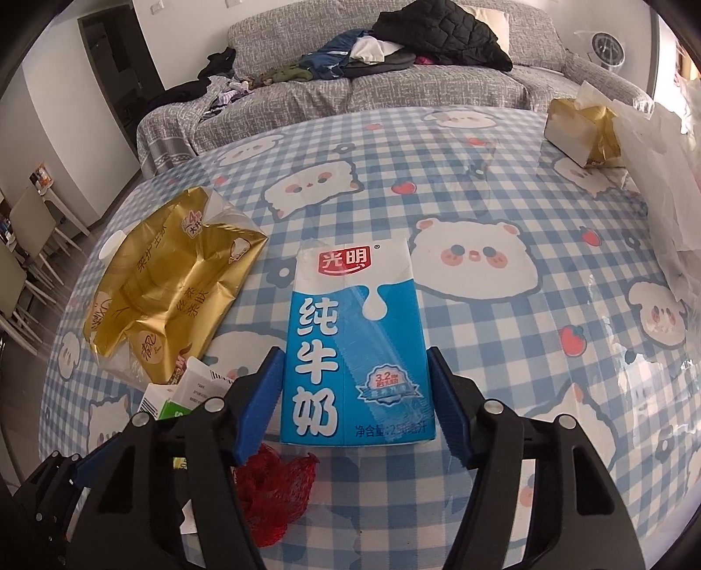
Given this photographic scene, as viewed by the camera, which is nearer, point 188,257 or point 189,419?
point 189,419

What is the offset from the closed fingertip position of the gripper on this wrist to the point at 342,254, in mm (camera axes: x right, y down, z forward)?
(-9, -53, 20)

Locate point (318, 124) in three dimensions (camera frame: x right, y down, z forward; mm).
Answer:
(-61, -255, 371)

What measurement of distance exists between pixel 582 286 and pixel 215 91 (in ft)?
4.644

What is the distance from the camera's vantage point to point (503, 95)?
0.679 m

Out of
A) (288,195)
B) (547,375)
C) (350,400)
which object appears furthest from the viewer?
(288,195)

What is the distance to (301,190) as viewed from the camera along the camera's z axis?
263 mm

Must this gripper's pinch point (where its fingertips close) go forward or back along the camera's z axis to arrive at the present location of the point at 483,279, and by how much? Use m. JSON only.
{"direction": "forward", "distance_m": 0.043}

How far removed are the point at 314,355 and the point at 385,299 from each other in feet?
0.140

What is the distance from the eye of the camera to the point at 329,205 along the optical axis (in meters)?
0.240

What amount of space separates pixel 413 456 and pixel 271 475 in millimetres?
73

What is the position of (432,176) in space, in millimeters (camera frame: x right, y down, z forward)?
(74, -109, 246)

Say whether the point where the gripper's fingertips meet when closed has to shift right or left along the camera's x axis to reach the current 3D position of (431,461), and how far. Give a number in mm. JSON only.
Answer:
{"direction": "right", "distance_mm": 37}

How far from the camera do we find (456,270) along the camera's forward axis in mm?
179

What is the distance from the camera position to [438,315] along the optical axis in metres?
0.163

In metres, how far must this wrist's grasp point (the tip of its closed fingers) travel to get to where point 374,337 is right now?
0.019

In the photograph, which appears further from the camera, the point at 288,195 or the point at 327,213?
the point at 288,195

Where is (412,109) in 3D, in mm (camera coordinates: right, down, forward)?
(88, -283, 362)

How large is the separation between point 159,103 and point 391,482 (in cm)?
132.5

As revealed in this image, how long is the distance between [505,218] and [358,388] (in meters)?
0.187

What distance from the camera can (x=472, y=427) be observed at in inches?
2.66

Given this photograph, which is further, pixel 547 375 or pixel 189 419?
pixel 547 375

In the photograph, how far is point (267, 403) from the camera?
90 millimetres

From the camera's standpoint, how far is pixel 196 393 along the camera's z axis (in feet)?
0.340

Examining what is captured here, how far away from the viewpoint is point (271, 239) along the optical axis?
0.228 meters

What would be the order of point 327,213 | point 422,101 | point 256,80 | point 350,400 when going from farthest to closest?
point 256,80, point 422,101, point 327,213, point 350,400

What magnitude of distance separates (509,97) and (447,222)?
91.3cm
